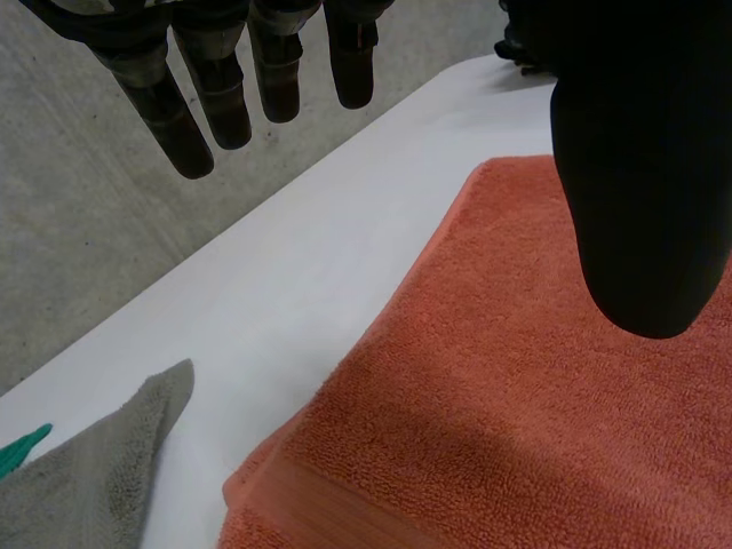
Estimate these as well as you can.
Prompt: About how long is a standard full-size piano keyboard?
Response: A full-size piano keyboard with 88 keys is about 1.2 metres long.

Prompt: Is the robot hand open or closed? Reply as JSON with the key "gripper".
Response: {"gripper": "open"}

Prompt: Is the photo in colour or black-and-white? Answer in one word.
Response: Colour

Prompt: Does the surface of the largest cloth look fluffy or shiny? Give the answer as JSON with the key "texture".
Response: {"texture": "fluffy"}

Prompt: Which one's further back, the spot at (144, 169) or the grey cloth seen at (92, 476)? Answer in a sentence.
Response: The spot at (144, 169) is the more distant one.

